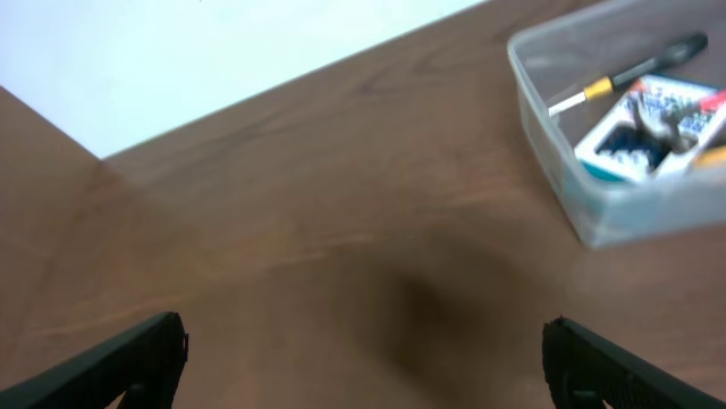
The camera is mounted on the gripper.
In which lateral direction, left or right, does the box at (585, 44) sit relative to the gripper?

right

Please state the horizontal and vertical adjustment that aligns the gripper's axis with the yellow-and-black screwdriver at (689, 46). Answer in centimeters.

right 28.8 cm, up 5.6 cm

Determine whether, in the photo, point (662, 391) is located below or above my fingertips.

below

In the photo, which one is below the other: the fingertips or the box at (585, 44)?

the fingertips

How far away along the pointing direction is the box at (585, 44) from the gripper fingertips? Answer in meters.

0.296 m

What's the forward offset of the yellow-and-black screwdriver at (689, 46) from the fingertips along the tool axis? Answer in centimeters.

28.5 cm

